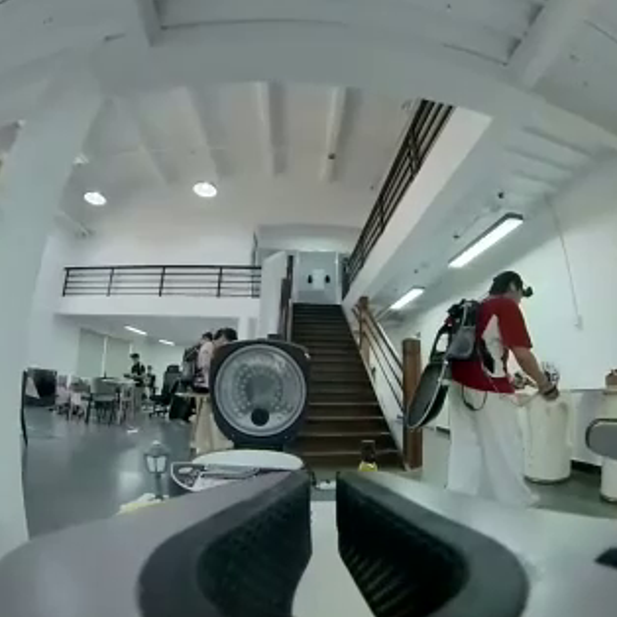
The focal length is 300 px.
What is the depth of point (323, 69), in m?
1.209
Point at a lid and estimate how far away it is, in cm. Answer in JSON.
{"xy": [258, 399], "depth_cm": 73.9}
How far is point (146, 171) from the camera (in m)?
5.259
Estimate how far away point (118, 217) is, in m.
5.848
